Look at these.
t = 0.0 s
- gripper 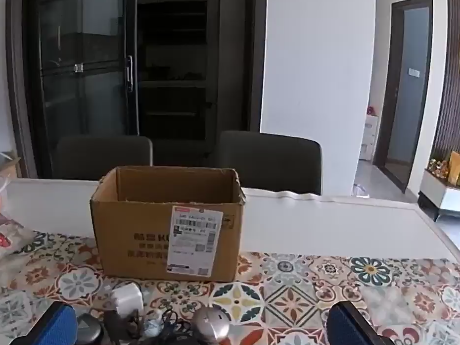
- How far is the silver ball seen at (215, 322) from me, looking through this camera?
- 0.403 m
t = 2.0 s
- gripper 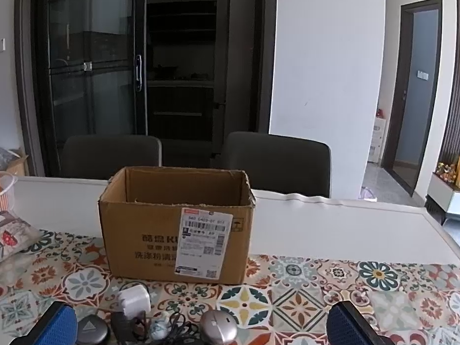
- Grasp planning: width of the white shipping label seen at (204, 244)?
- 0.074 m
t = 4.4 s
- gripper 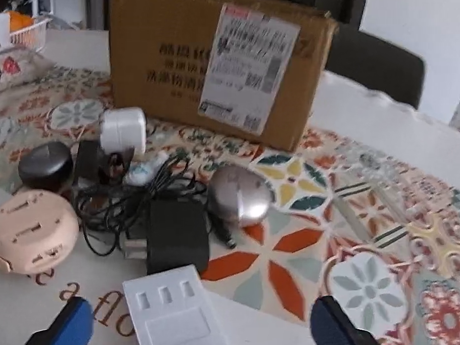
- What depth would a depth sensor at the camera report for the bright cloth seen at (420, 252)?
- 0.241 m
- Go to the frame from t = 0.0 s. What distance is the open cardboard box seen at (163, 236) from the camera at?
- 0.472 m
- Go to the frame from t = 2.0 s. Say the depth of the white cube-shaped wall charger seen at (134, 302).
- 0.423 m
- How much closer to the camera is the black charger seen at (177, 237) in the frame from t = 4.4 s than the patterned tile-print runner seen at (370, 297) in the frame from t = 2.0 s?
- 0.280 m
